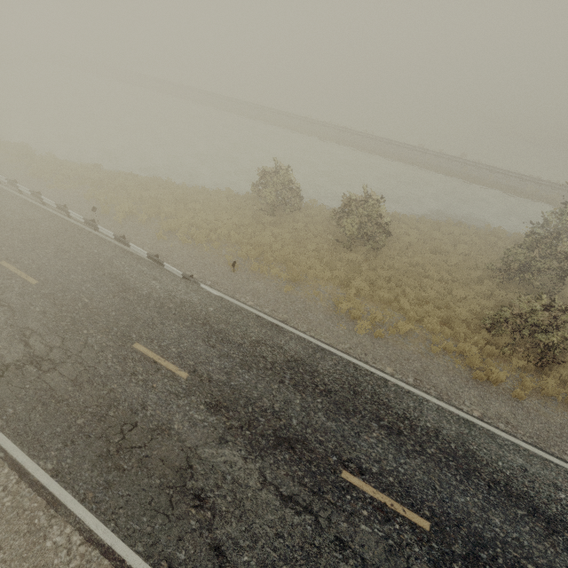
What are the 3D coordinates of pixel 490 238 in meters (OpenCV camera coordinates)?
(13.38, -2.96, 18.42)

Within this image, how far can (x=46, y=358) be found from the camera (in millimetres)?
8719

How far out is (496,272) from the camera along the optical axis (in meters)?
15.4

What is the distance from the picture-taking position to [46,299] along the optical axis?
34.1 ft

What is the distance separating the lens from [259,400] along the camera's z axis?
8.55m

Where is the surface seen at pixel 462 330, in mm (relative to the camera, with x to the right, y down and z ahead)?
(7571, 1973, 12023)

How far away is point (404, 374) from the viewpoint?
10234 millimetres

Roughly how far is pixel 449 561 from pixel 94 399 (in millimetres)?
9653

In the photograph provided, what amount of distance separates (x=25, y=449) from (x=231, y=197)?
15.8 metres

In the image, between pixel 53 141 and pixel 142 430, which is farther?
pixel 53 141

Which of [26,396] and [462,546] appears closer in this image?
[462,546]

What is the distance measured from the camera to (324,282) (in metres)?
13.7

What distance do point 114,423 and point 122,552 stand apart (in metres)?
2.78

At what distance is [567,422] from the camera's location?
9.64 metres

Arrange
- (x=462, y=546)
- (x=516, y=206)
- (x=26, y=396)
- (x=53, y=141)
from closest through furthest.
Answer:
(x=462, y=546)
(x=26, y=396)
(x=53, y=141)
(x=516, y=206)

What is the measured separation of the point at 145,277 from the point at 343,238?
414 inches

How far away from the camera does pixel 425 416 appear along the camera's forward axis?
8.91m

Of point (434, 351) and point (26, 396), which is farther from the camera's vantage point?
point (434, 351)

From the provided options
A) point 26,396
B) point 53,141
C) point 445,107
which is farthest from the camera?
point 445,107
